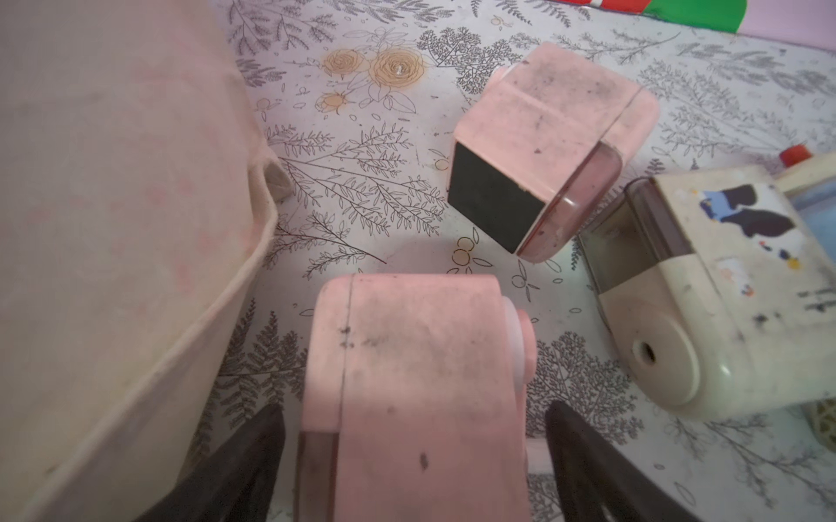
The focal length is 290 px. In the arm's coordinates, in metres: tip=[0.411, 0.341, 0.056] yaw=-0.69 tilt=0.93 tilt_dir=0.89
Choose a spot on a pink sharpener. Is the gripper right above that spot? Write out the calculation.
Pink sharpener: at (416, 361)
Going straight down, the gripper lands at: (414, 423)
Error right in the image ≈ 0.001 m
Error up in the image ≈ 0.016 m
Image right, in the arm's axes = (cos(yaw), sin(yaw)) = (cos(-0.69), sin(-0.69)) = (0.771, -0.637)
Image up, in the arm's axes = (-sin(yaw), cos(yaw)) = (0.637, 0.771)
Move = error right × image right + error up × image up = 0.001 × (0.771, -0.637) + 0.016 × (0.637, 0.771) = (0.011, 0.012) m
Goal = tip + move = (0.411, 0.341) + (0.011, 0.012) = (0.422, 0.353) m
Distance to move = √(0.011² + 0.012²) = 0.016 m
Lined up (within 0.02 m)? 0.016 < 0.02, so yes
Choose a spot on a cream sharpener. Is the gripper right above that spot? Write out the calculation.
Cream sharpener: at (679, 316)
Going straight down, the gripper lands at: (414, 423)
Error right in the image ≈ 0.093 m
Error up in the image ≈ 0.032 m
Image right, in the arm's axes = (cos(yaw), sin(yaw)) = (cos(-0.69), sin(-0.69)) = (0.771, -0.637)
Image up, in the arm's axes = (-sin(yaw), cos(yaw)) = (0.637, 0.771)
Move = error right × image right + error up × image up = 0.093 × (0.771, -0.637) + 0.032 × (0.637, 0.771) = (0.092, -0.035) m
Goal = tip + move = (0.411, 0.341) + (0.092, -0.035) = (0.503, 0.306) m
Distance to move = √(0.092² + (-0.035)²) = 0.098 m
Lined up (within 0.02 m)? 0.098 ≥ 0.02, so no
